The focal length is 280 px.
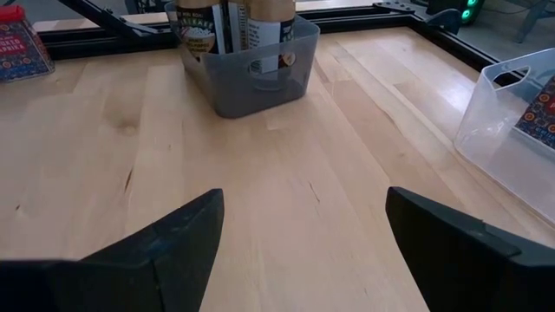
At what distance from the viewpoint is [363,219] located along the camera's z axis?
0.235 m

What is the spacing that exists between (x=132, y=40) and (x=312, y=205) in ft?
1.333

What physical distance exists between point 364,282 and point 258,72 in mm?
227

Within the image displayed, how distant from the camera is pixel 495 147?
256 millimetres

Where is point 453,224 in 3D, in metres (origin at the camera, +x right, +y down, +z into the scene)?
(0.045, 0.017, 0.073)

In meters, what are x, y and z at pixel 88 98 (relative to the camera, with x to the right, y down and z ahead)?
(-0.247, -0.076, 0.366)

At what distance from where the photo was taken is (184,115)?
338 millimetres

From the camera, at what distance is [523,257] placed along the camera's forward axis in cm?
5.7

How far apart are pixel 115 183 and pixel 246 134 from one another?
0.136 meters

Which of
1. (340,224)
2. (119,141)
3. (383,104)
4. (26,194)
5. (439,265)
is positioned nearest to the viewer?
(439,265)

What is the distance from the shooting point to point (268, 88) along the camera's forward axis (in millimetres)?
331

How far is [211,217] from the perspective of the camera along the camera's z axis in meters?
0.091

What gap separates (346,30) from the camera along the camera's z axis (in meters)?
0.527

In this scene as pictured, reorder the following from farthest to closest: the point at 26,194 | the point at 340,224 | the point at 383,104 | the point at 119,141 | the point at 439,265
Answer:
the point at 383,104, the point at 119,141, the point at 26,194, the point at 340,224, the point at 439,265

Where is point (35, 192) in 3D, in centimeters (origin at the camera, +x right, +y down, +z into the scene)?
(-21.8, 3.3, 25.4)

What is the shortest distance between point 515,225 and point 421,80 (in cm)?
23.7

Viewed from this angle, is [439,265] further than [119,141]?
No

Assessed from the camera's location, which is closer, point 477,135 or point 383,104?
point 477,135

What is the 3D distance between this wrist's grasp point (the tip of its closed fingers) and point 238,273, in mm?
120

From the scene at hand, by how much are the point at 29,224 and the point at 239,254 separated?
176mm

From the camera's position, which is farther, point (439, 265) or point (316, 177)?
point (316, 177)

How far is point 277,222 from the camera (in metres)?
0.233

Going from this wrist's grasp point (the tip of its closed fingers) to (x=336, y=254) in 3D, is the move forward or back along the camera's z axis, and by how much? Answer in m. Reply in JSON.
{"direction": "forward", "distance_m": 0.104}

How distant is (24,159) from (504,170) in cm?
46.3

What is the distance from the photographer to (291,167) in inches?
10.92

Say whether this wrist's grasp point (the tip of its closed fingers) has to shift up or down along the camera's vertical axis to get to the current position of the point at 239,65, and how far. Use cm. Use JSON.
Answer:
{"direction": "up", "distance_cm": 11.3}

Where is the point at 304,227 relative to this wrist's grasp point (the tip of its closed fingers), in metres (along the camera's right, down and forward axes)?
(0.011, 0.039, 0.120)
